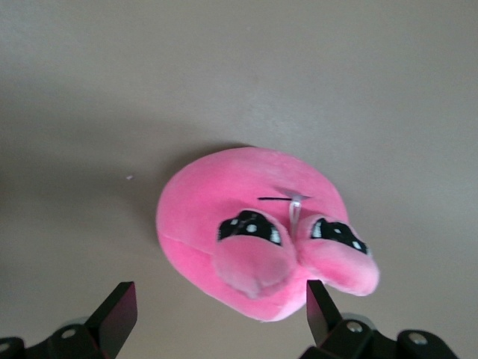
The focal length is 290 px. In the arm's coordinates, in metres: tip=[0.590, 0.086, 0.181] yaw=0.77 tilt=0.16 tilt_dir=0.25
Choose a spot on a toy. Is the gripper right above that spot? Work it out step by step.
Toy: pixel (252, 224)
Where the gripper would land: (218, 265)
Error right in the image ≈ 0.024 m
Error up in the image ≈ 0.022 m
Image right, in the arm's axes = (cos(yaw), sin(yaw)) = (cos(0.77), sin(0.77)) = (0.718, 0.696)
Image up, in the arm's axes = (-sin(yaw), cos(yaw)) = (-0.696, 0.718)
Move = error right × image right + error up × image up = 0.024 × (0.718, 0.696) + 0.022 × (-0.696, 0.718) = (0.002, 0.033) m
New position = tip + move = (0.590, 0.086) + (0.002, 0.033) = (0.592, 0.119) m
Distance to move = √(0.002² + 0.033²) = 0.033 m
Lined up (within 0.02 m)? 0.033 ≥ 0.02, so no
